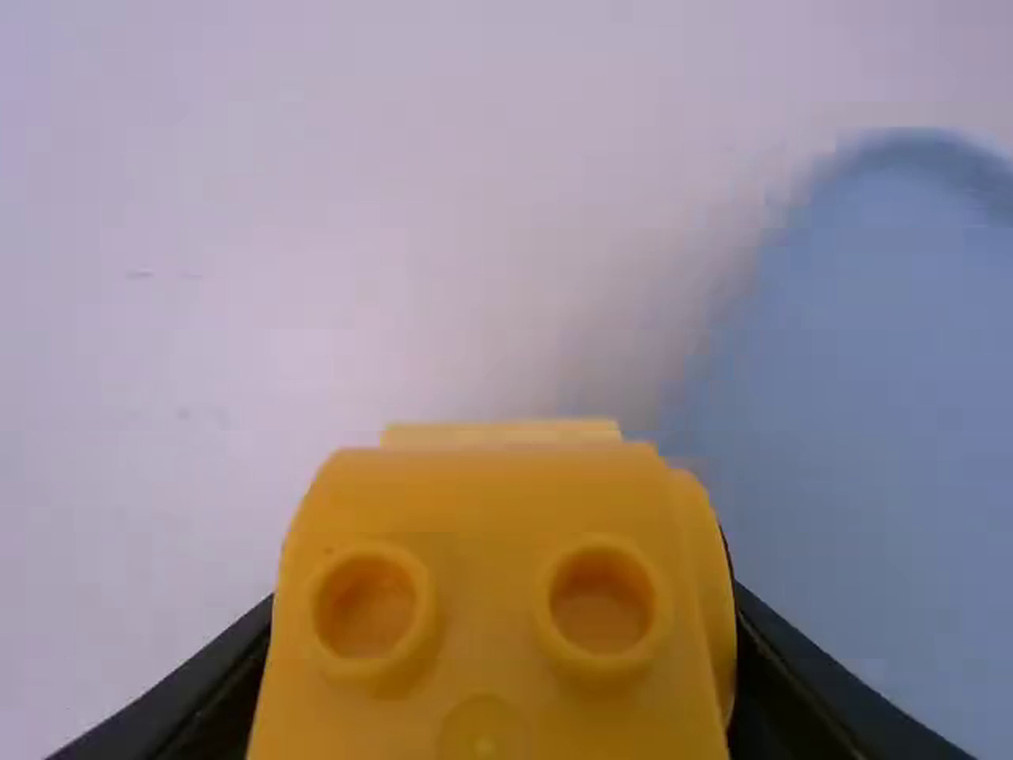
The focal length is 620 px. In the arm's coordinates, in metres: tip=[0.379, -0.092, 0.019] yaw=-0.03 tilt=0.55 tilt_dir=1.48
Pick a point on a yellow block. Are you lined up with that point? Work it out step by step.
Yellow block: pixel (493, 683)
Where the gripper would land: (513, 615)
Error right in the picture ≈ -0.003 m
Error up in the picture ≈ 0.005 m (measured in the arm's xy plane; from this camera angle, the point appears below the landing spot)
Picture right, in the arm's axes = (cos(yaw), sin(yaw)) = (cos(-0.03), sin(-0.03)) = (1.000, -0.030)
Picture up, in the arm's axes = (-sin(yaw), cos(yaw)) = (0.030, 1.000)
Move = error right × picture right + error up × picture up = -0.003 × (1.000, -0.030) + 0.005 × (0.030, 1.000) = (-0.003, 0.005) m
New position = tip + move = (0.379, -0.092) + (-0.003, 0.005) = (0.376, -0.087) m
Distance to move = √((-0.003)² + 0.005²) = 0.006 m
Lined up (within 0.02 m)? 0.006 < 0.02, so yes
